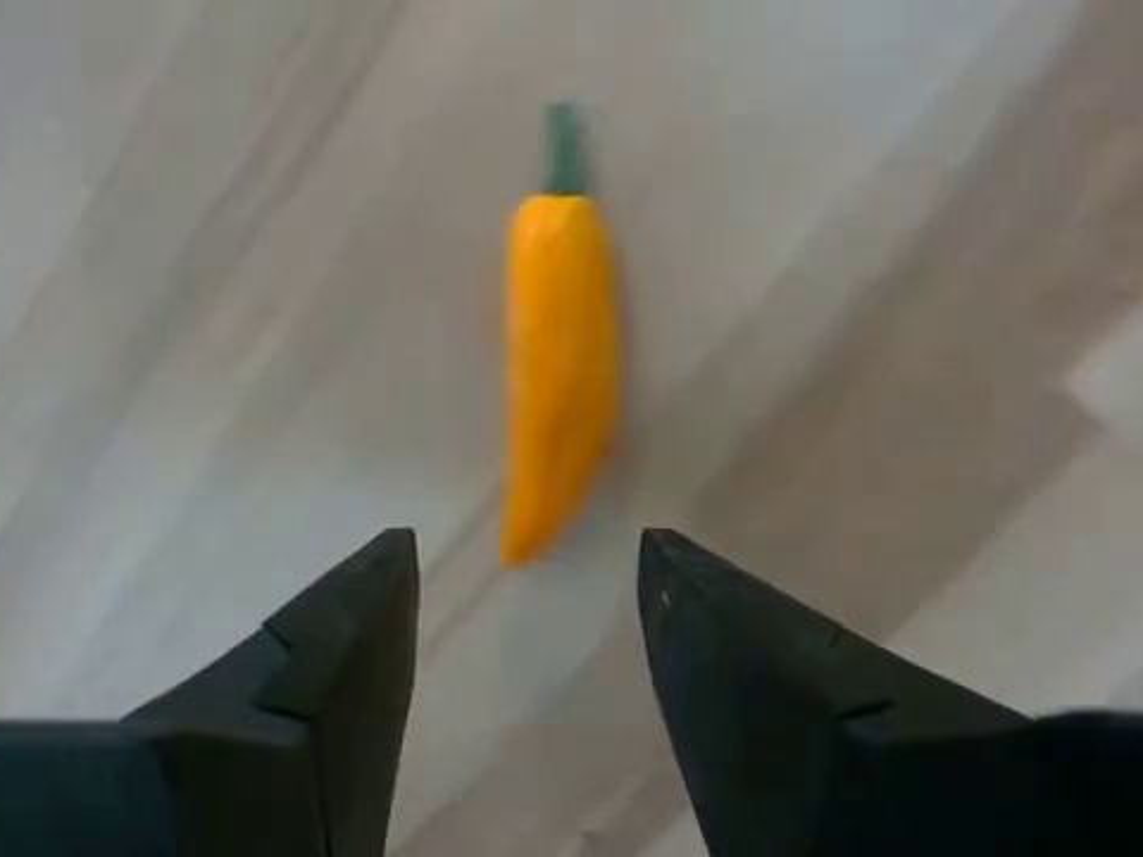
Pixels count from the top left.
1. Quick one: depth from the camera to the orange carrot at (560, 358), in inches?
About 4.3 inches
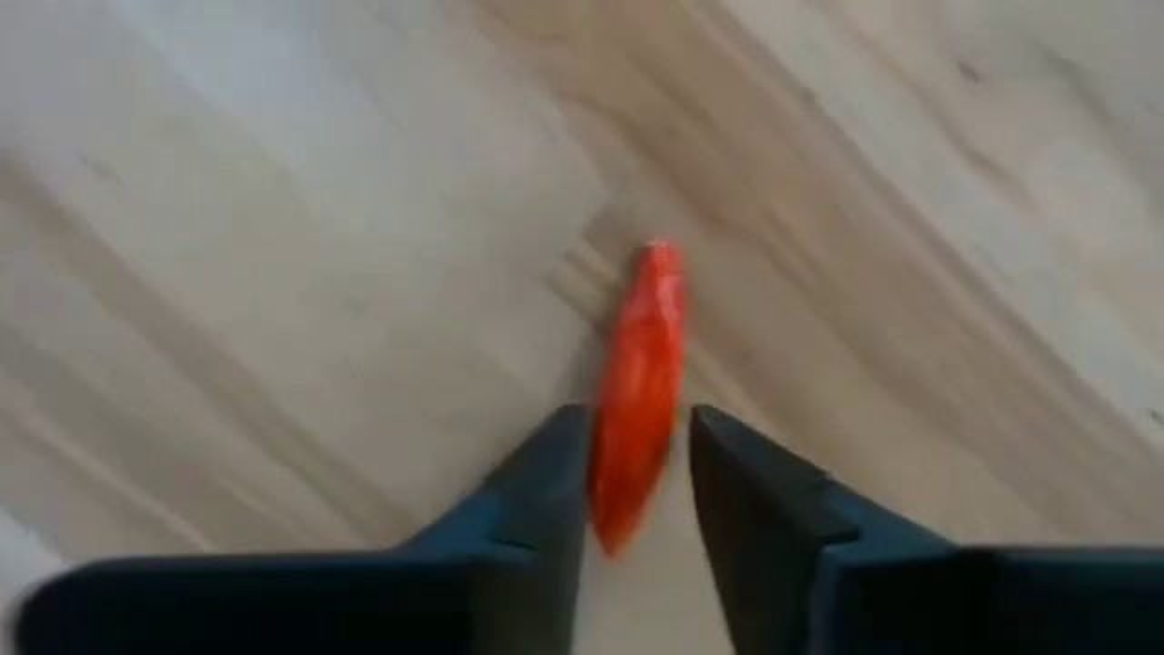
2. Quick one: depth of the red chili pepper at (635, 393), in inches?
About 4.0 inches
